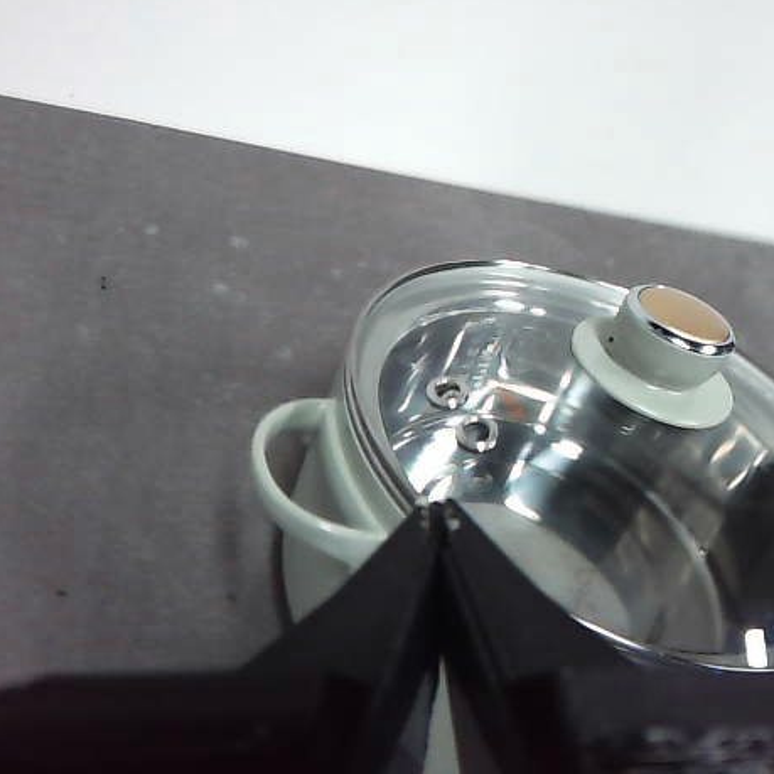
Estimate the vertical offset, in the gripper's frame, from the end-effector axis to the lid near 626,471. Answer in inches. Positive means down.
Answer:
4.8
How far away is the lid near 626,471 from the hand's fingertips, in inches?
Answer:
11.6
